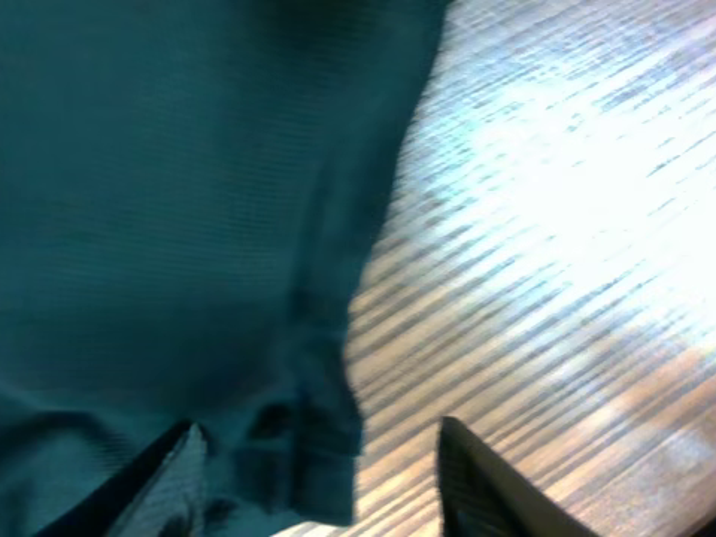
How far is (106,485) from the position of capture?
0.064 meters

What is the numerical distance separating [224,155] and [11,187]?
0.122ft

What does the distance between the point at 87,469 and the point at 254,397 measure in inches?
1.57

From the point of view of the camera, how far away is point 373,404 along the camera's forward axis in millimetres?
126

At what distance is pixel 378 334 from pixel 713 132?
10.9cm

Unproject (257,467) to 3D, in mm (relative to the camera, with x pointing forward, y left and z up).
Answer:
(118, 25, -50)

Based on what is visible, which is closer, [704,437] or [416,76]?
[416,76]

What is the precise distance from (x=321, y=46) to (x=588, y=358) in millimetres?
124

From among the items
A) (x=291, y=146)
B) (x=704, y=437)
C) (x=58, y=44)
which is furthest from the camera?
(x=704, y=437)

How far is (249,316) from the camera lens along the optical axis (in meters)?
0.104

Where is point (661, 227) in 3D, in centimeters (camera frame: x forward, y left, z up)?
(14.5, -8.7, 1.2)

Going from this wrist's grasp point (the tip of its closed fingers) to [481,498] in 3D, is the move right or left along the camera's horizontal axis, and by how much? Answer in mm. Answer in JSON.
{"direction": "right", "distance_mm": 25}

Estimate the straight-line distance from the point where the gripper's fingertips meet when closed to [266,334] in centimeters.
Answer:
2.6

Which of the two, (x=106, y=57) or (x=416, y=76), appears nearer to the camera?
(x=106, y=57)

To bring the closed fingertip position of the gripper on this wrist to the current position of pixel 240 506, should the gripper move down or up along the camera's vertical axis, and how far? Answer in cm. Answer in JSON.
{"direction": "down", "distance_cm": 2.7}

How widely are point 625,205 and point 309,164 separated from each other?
0.091 metres

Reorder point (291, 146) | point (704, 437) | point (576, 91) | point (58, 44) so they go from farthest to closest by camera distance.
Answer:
point (704, 437), point (576, 91), point (291, 146), point (58, 44)

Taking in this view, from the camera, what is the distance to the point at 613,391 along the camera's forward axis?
0.549ft

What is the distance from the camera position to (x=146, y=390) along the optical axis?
10.1cm

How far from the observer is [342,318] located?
111 mm

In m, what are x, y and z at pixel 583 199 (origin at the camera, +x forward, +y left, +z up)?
(0.128, -0.058, 0.018)

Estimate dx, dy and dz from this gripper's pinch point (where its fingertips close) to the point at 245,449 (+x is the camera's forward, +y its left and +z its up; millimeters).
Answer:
(20, 20, -10)

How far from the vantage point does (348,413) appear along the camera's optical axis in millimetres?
121

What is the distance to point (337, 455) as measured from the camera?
125 mm

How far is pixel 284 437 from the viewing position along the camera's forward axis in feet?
0.386

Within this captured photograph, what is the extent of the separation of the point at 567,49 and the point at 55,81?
0.103m
